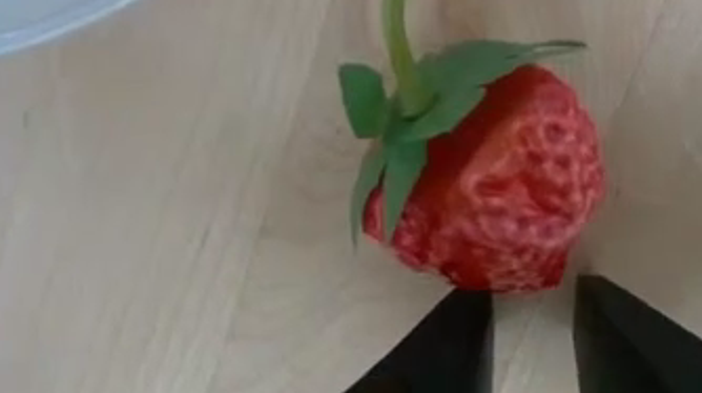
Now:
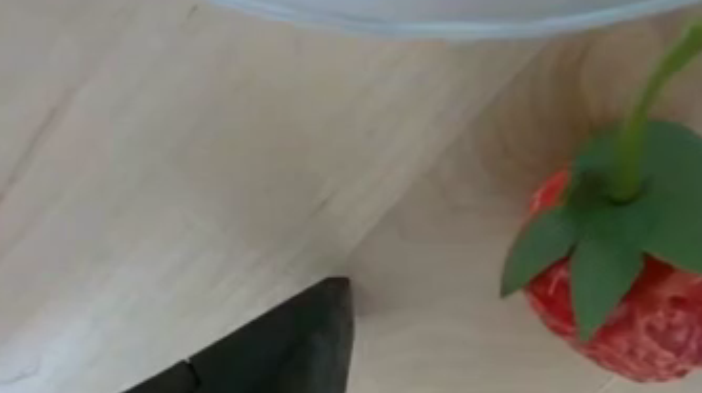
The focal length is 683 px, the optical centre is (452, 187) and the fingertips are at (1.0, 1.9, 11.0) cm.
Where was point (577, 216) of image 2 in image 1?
[386, 145]
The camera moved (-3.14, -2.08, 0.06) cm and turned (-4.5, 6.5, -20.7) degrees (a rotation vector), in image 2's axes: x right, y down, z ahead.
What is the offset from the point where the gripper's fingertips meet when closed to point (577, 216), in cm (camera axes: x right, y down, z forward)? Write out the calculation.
In image 1: (386, 145)
Lens distortion: small
Without the rotation = (386, 145) rotated by (4.5, -6.5, 20.7) degrees = (337, 55)
Shift in x = 337 − 577 = -240 px
Pixels from centre = 337 − 452 = -115 px
Depth = (focal length × move right − pixels from centre × move ahead) / shift = (683 × (-3.14) − (-115) × 0.06) / (-240) = (-2144.62 − (-6.9)) / (-240) = -2137.72 / (-240) = 8.9 cm
Right of the camera = (x − centre x) × depth / focal length = (577 − 452) × 8.9 / 683 = 1.6 cm
Down from the camera = (y − centre y) × depth / focal length = (216 − 187) × 8.9 / 683 = 0.4 cm
Offset = (right, down, depth) − fingertips = (1.6, 0.4, 8.9) − (1.0, 1.9, 11.0) = (0.6, -1.5, -2.1) cm
Would closing now pinch that exact spot? no
